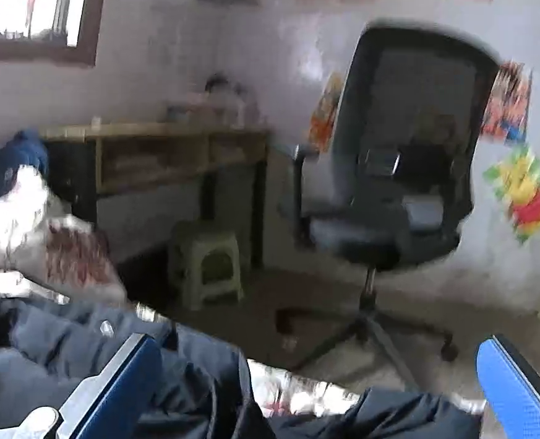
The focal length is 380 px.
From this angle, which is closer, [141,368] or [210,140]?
[141,368]

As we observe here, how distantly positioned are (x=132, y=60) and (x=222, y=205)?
0.890 m

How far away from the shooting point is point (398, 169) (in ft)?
2.750

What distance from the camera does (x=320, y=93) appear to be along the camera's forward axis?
1.683m

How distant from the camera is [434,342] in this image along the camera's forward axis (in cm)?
126.8

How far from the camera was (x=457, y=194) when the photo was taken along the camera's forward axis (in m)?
0.898

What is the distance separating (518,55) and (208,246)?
1553mm

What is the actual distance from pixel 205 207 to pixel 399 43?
4.781ft

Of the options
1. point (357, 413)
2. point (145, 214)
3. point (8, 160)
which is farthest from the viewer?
point (145, 214)

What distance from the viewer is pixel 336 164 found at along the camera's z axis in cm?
82.3

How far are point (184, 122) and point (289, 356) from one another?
3.207 feet

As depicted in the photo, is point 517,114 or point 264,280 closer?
point 517,114

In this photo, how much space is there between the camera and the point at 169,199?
1.747 meters

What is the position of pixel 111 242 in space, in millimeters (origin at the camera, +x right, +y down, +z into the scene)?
(-637, 87, 1423)

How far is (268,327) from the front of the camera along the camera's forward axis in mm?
1384

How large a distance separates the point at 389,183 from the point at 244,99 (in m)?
1.117

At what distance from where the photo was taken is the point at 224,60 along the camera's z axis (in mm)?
1838

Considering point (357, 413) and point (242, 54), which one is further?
point (242, 54)

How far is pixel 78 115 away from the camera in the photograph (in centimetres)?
116.3

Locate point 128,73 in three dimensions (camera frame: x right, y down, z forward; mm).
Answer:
(-567, -567, 1344)

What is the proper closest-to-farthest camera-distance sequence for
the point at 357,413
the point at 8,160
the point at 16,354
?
the point at 16,354 → the point at 357,413 → the point at 8,160

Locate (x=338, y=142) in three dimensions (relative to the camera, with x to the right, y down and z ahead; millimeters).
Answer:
(147, -168, 809)

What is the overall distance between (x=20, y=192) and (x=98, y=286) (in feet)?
0.900
